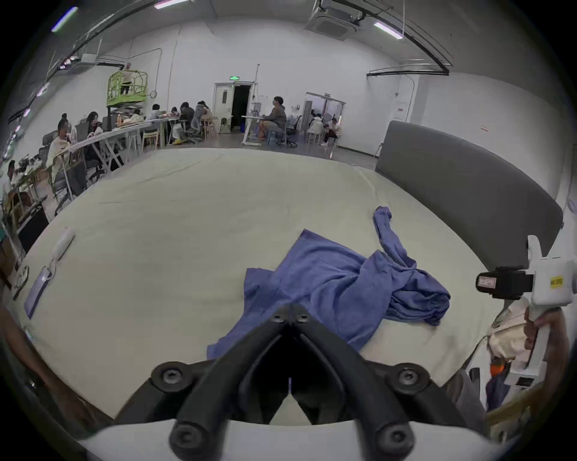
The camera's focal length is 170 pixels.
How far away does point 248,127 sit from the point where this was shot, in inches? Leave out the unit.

140.5

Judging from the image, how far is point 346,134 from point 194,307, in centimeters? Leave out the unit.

790.4

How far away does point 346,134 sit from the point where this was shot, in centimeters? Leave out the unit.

635.5

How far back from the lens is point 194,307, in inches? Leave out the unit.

8.9

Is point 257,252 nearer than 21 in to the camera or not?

yep

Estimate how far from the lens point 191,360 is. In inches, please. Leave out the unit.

6.4

